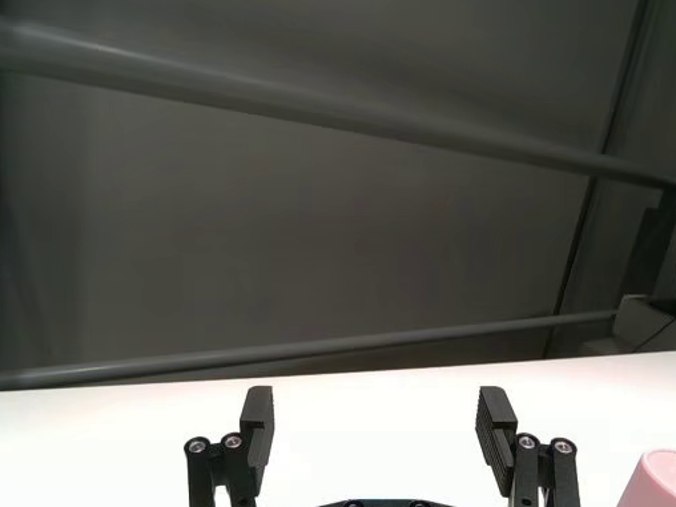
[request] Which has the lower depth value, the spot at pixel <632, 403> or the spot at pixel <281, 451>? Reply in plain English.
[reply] Between the spot at pixel <281, 451> and the spot at pixel <632, 403>, the nearer to the camera turns out to be the spot at pixel <281, 451>.
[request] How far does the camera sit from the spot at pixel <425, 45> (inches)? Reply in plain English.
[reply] Looking through the camera, the spot at pixel <425, 45> is about 38.1 in away.
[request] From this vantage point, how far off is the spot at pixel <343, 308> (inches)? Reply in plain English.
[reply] The distance from the camera to the spot at pixel <343, 308> is 40.6 in.
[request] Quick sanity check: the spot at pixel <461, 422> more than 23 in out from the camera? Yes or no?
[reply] no
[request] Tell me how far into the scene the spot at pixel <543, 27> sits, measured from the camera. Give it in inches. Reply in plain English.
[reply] The camera sees the spot at pixel <543, 27> at a depth of 44.1 in.
